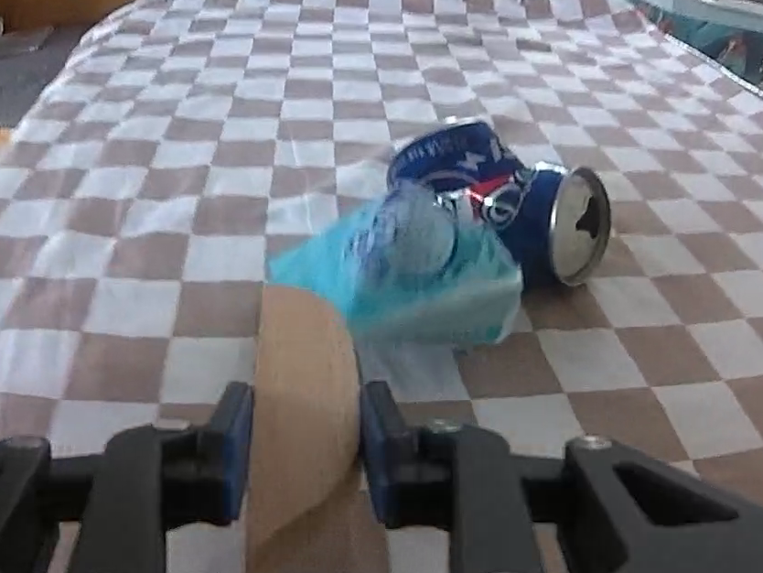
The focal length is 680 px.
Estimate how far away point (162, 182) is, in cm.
38.9
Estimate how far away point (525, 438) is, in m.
0.23
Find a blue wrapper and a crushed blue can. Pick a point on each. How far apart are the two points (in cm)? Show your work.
Blue wrapper: pixel (412, 270), depth ≈ 23.2 cm
Crushed blue can: pixel (457, 158), depth ≈ 33.1 cm
Difference in the image plane ≈ 6.2 cm
Depth difference = 33.1 - 23.2 = 9.9 cm
Total distance = √(difference in the image plane² + depth difference²) = √(6.2² + 9.9²) = 11.7 cm
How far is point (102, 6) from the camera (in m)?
1.56
